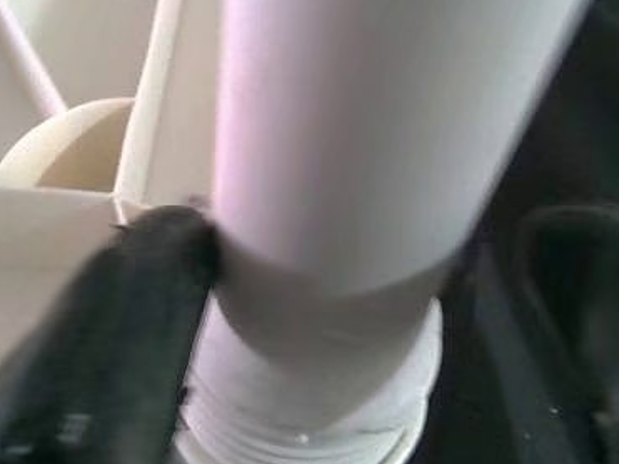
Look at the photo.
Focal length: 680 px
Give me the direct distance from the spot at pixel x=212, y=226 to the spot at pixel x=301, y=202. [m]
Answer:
Around 0.020 metres.
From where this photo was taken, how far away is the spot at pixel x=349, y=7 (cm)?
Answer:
5.9 centimetres from the camera.
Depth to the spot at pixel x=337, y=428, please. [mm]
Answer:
Looks like 115 millimetres.
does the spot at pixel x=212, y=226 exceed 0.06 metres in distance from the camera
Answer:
yes
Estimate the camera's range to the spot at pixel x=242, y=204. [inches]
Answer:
Roughly 3.2 inches from the viewpoint.
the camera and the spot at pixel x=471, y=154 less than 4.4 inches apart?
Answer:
yes
